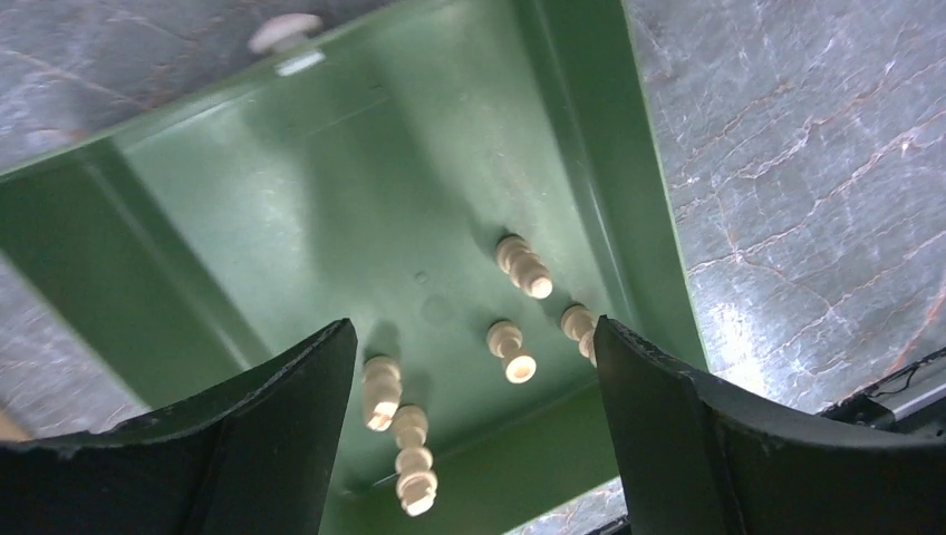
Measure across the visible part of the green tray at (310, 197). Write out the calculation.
Actual span ≈ 18.3 cm
Edge pixels: (144, 400), (660, 174)
Span in pixels = √((660 - 144)² + (400 - 174)²) = 563 px
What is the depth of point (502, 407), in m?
0.249
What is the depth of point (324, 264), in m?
0.204
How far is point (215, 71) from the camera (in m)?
0.172
